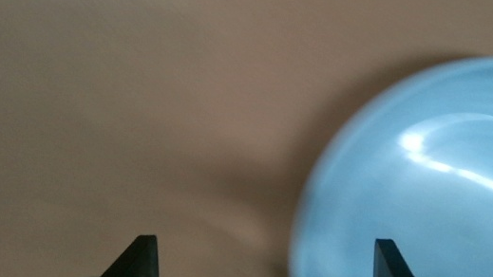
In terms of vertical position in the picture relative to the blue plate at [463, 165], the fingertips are further down.
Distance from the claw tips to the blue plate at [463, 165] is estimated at 12 cm.
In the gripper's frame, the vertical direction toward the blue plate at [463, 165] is up.
